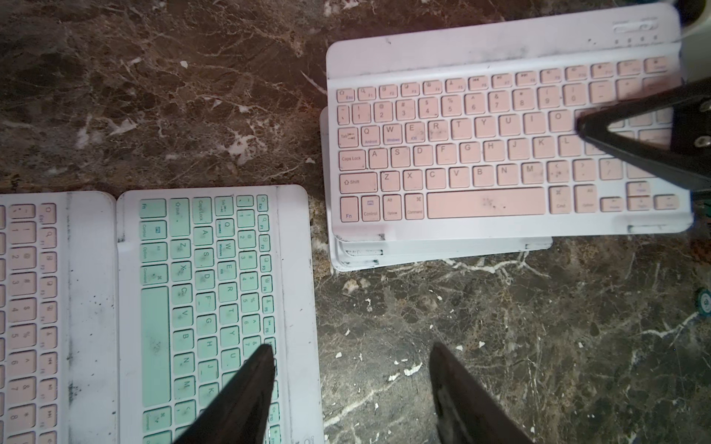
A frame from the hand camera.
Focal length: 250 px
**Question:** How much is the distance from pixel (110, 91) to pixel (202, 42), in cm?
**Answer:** Around 8.6 centimetres

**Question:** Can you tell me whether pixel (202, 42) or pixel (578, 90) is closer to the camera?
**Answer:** Pixel (578, 90)

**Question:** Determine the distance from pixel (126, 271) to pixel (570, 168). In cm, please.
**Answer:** Around 33.5 centimetres

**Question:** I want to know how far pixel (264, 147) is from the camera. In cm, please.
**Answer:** Around 23.6 centimetres

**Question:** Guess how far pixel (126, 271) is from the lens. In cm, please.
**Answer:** Around 19.3 centimetres

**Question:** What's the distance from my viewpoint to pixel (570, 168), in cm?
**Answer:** Around 17.4 centimetres

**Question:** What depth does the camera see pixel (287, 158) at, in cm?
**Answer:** Around 24.0 centimetres

